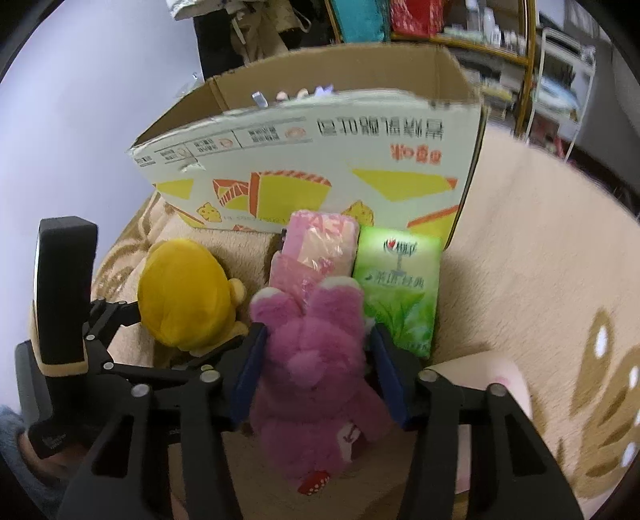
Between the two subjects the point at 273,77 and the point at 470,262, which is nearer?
the point at 470,262

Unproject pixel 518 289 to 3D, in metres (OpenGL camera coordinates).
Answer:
(0.147, -0.017, -0.139)

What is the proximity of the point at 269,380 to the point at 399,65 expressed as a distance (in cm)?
25.6

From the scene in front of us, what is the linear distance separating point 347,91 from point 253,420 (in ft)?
0.90

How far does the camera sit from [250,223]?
0.20 meters

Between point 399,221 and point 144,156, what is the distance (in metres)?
0.19

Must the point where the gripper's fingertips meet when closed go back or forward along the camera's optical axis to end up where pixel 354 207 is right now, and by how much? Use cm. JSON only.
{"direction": "forward", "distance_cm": 2.0}

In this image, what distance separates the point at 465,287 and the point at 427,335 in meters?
0.06

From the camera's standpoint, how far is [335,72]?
18.3 cm

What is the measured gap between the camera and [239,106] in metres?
0.24

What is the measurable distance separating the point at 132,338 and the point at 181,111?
24.6 cm

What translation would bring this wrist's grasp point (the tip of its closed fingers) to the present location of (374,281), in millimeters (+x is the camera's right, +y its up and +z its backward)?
(30, 28, -8)

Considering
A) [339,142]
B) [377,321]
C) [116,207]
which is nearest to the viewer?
[339,142]

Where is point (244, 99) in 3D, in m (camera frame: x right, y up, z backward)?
(-0.087, 0.191, -0.229)

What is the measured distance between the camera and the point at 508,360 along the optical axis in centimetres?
9.6

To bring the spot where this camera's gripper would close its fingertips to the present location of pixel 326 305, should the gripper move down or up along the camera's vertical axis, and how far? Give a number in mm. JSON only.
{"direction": "up", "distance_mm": 18}

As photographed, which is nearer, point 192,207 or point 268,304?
point 268,304

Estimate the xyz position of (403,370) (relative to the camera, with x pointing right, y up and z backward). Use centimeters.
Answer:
(3.0, -3.8, -8.0)

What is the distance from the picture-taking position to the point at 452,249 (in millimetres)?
167

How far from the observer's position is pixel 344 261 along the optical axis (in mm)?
142

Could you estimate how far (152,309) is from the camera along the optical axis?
15.3 centimetres

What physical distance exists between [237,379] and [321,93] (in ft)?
0.80

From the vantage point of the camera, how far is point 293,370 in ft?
0.31

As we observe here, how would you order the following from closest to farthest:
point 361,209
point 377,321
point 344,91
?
point 377,321, point 361,209, point 344,91

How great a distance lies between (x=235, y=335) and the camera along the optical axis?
16.9 cm

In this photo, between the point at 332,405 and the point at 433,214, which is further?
the point at 433,214

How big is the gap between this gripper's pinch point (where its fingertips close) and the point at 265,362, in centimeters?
3.8
